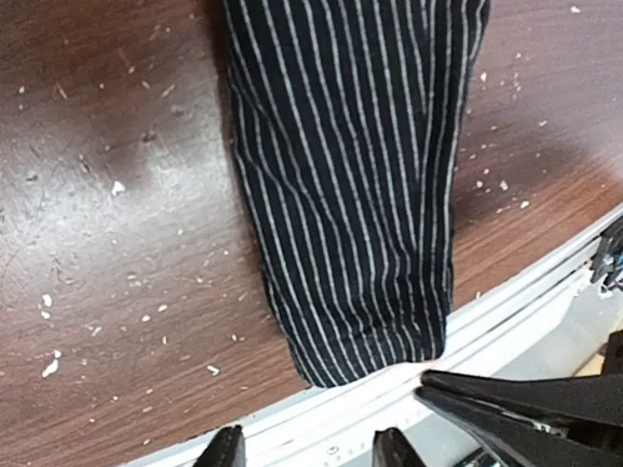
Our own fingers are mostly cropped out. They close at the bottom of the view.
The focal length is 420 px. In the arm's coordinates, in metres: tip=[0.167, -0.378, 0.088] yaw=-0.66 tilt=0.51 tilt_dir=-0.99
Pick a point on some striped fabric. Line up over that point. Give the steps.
Striped fabric: pixel (358, 15)
Spot straight below the gripper: (212, 266)
Error right in the picture ≈ 0.044 m
Error up in the picture ≈ 0.086 m
Picture right, in the arm's axes = (cos(yaw), sin(yaw)) = (cos(-0.66), sin(-0.66)) = (0.790, -0.613)
Picture up, in the arm's axes = (-sin(yaw), cos(yaw)) = (0.613, 0.790)
Move = error right · picture right + error up · picture up = 0.044 · (0.790, -0.613) + 0.086 · (0.613, 0.790) = (0.087, 0.041) m
Target = tip + move = (0.167, -0.378) + (0.087, 0.041) = (0.254, -0.337) m
Distance to move = √(0.087² + 0.041²) = 0.096 m
Lined up before moving (within 0.02 m)? 0.096 ≥ 0.02, so no
